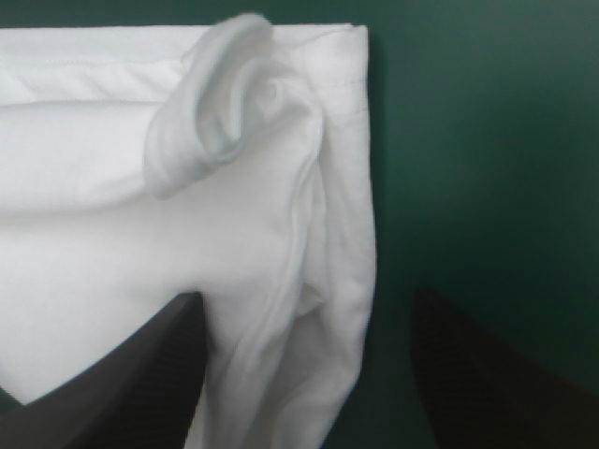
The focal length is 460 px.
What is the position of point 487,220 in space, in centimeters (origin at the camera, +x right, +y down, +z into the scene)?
(4.6, 0.4, 11.3)

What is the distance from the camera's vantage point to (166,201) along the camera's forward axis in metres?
0.13

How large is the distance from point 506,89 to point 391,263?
5.1 centimetres

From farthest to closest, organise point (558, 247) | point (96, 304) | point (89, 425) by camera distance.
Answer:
point (96, 304), point (558, 247), point (89, 425)

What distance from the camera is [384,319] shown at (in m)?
0.13

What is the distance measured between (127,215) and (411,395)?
93 millimetres

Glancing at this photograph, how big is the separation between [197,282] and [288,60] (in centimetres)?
6.4

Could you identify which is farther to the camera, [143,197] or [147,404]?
[143,197]

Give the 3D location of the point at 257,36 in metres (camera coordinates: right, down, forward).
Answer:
(-0.010, -0.043, 0.118)

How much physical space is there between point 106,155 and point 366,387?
0.322 feet

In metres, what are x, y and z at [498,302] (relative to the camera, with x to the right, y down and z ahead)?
(0.049, 0.025, 0.115)

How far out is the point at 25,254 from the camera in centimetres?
13.6

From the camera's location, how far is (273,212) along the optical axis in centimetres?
12.1

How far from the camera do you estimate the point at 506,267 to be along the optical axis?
0.11 metres

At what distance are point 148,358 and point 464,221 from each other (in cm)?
7.9

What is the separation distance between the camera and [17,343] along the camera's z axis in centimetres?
13.9

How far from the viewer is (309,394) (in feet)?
0.44

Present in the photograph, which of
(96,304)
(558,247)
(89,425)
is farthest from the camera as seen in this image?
(96,304)

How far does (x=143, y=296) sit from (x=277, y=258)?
0.132 feet

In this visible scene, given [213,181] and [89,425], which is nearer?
[89,425]

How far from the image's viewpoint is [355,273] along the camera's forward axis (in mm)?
125

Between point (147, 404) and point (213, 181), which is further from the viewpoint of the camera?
point (213, 181)

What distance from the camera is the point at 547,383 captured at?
0.248 ft
